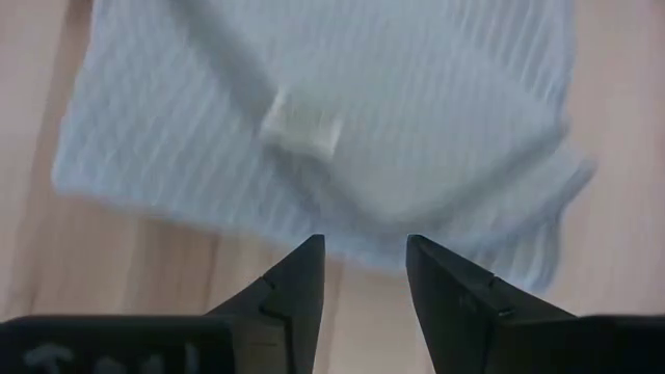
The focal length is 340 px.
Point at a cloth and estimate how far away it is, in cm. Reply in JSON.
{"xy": [430, 78], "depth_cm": 15.6}
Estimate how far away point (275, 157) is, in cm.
14.6
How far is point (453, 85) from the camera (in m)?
0.157
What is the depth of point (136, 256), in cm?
13.8
